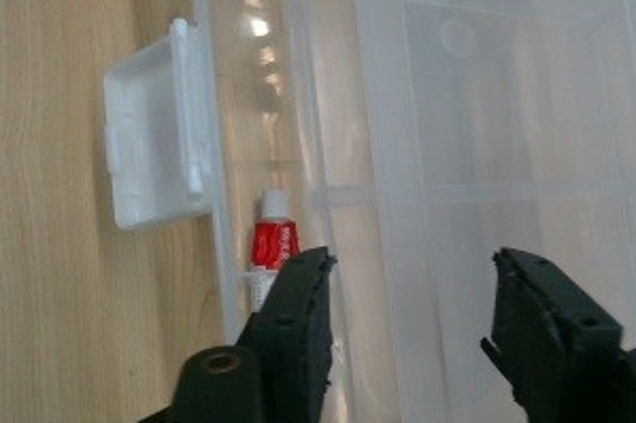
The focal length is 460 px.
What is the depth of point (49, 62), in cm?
22.6
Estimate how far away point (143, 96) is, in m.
0.184
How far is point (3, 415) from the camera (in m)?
0.203
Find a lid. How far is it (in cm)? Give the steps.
Pixel: (156, 94)
Endpoints: (156, 44), (162, 222)
Size in pixels = sqrt((162 - 156)**2 + (222 - 44)**2) = 178 px
Actual size ~ 6.9 cm
Distance = focal length * actual size / size in pixels = 460 * 6.9 / 178 = 17.8 cm
